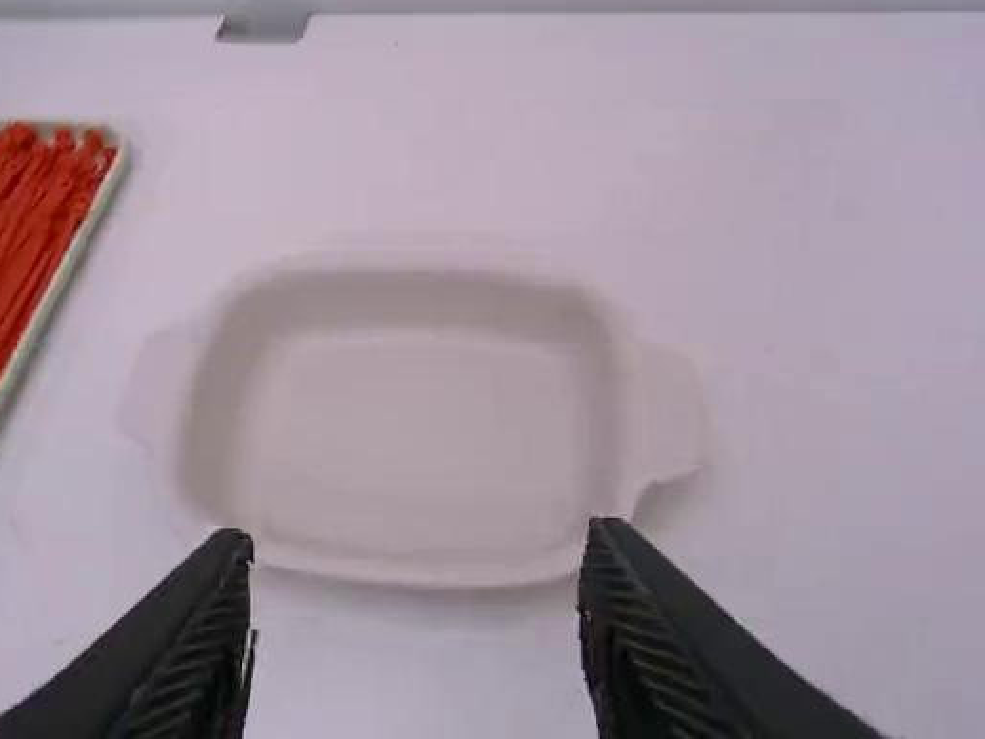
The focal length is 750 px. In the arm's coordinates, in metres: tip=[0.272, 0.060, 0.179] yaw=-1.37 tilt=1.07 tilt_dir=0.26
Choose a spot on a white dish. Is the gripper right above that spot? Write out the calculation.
White dish: at (416, 418)
Going straight down, the gripper lands at: (487, 727)
Offset right in the image ≈ -0.026 m
Offset up in the image ≈ 0.124 m
Image right, in the arm's axes = (cos(yaw), sin(yaw)) = (cos(-1.37), sin(-1.37)) = (0.199, -0.980)
Image up, in the arm's axes = (-sin(yaw), cos(yaw)) = (0.980, 0.199)
Move = offset right × image right + offset up × image up = -0.026 × (0.199, -0.980) + 0.124 × (0.980, 0.199) = (0.116, 0.050) m
Goal = tip + move = (0.272, 0.060) + (0.116, 0.050) = (0.388, 0.110) m
Distance to move = √(0.116² + 0.050²) = 0.126 m
Lined up (within 0.02 m)? 0.126 ≥ 0.02, so no
